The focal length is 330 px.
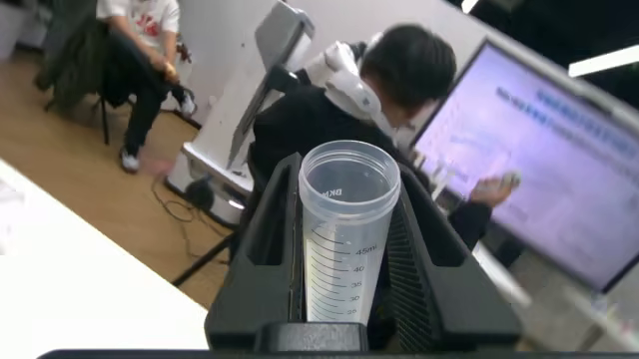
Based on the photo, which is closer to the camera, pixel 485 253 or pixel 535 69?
pixel 485 253

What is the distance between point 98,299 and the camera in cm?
32.3

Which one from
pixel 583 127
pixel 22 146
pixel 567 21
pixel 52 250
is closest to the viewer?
pixel 52 250

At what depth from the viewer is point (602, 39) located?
3.45 metres

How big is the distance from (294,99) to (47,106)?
2.17 metres

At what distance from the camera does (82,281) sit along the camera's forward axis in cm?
33.1

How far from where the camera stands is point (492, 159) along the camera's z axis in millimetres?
2552

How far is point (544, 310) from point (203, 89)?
153.10 inches

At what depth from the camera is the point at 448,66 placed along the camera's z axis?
2.373 feet

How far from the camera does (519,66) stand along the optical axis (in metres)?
2.44

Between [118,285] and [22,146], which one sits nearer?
[118,285]

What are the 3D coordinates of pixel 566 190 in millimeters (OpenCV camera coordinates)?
(1921, 59, 2470)

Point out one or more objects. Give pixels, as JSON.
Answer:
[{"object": "tube", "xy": [343, 239]}]

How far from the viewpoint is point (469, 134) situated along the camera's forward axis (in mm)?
2564

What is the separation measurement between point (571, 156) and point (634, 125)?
0.42 metres

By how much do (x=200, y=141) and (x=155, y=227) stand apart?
626mm

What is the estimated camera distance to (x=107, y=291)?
33.6 centimetres

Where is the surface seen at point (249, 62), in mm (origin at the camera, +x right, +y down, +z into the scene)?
(-389, -694, 1852)
